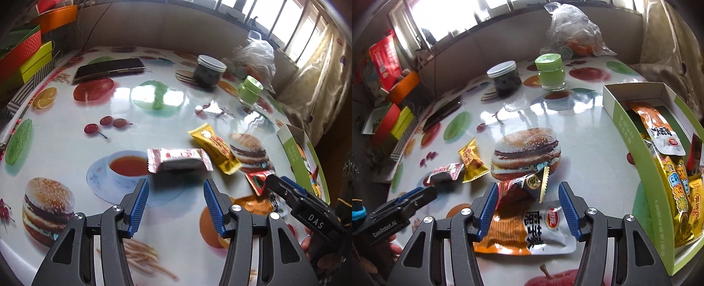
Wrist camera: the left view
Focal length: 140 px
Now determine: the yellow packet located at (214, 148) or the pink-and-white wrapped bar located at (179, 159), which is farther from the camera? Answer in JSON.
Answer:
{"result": "yellow packet"}
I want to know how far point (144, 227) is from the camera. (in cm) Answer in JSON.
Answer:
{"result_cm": 11.4}
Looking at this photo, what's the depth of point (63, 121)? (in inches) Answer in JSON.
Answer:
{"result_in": 6.0}
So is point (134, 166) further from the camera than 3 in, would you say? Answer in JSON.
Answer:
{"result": true}
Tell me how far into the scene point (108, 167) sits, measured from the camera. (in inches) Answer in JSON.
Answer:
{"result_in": 5.4}
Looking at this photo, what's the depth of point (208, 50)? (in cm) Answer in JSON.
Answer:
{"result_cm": 43.0}
